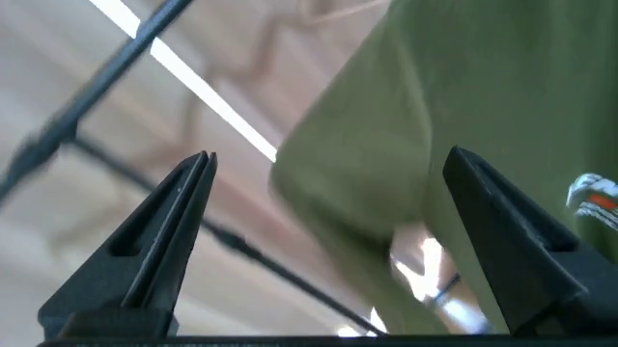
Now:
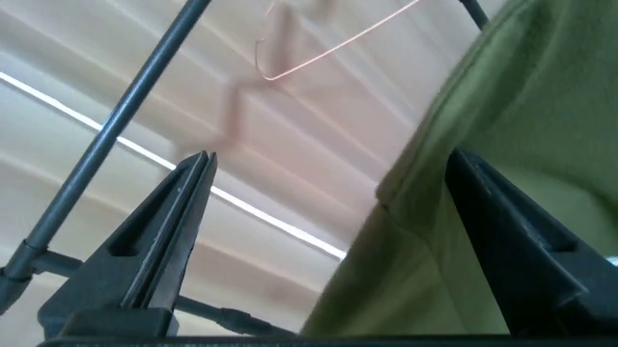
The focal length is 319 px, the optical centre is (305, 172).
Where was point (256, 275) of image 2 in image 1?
[254, 210]
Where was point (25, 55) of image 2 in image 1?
out of view
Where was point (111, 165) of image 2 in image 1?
[140, 71]
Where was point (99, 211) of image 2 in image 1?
[121, 114]
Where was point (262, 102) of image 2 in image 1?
[296, 42]
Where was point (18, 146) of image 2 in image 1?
[55, 30]
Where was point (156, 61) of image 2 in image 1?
out of view
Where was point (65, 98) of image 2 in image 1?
out of view
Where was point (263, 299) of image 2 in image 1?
[256, 233]
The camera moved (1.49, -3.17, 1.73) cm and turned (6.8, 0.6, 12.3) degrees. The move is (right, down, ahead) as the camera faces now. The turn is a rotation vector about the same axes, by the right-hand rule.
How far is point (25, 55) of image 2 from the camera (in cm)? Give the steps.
In image 1: out of view, so can't triangulate
Depth by eye ≈ 43.8 cm
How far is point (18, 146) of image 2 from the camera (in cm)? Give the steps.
In image 1: (55, 30)
Lens distortion: small
With the camera's turn undone = (55, 30) rotated by (-6.8, -0.6, -12.3) degrees = (38, 126)
Parallax in x = 38 - 18 = 20 px
Pixels from centre = 38 - 305 = -267 px
Depth = (focal length * move right - pixels from centre * move ahead) / parallax = (319 * 1.49 - (-267) * 1.73) / 20 = (475.31 - (-461.91)) / 20 = 937.22 / 20 = 46.9 cm
